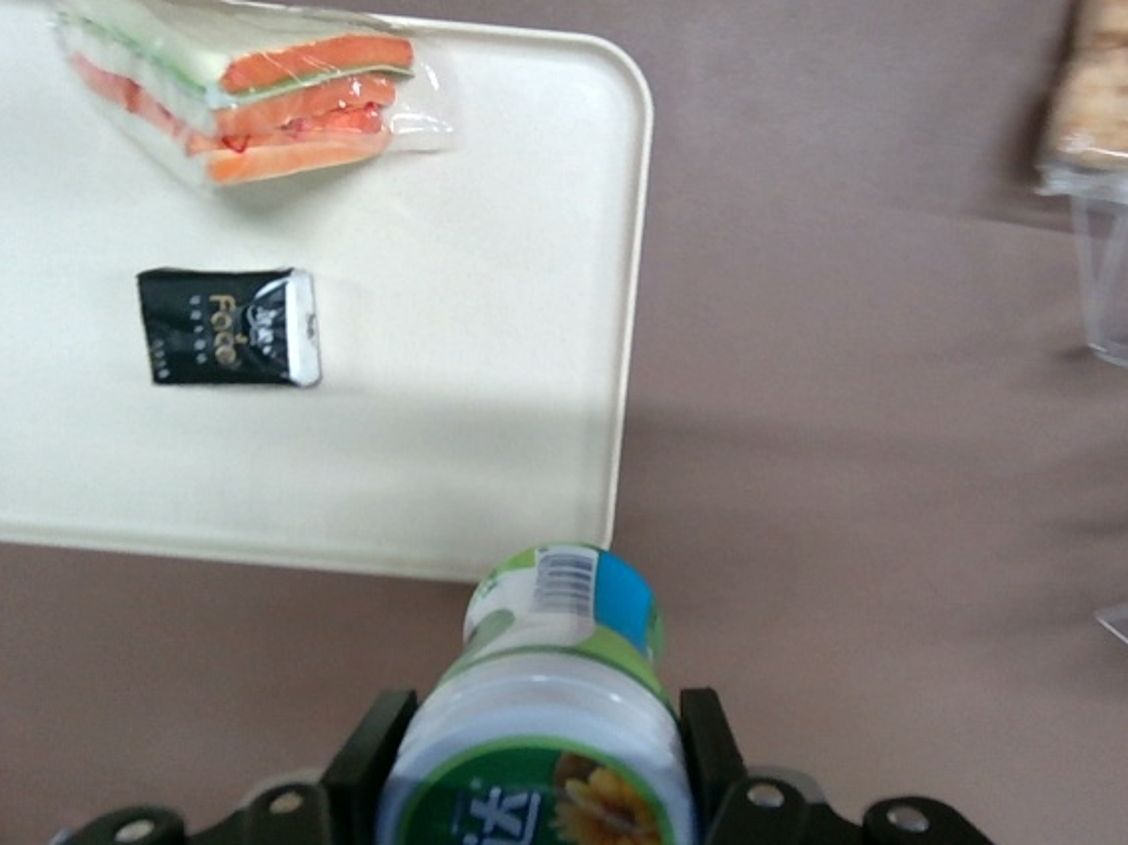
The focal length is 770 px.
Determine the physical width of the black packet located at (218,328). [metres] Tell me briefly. Probably around 0.050 m.
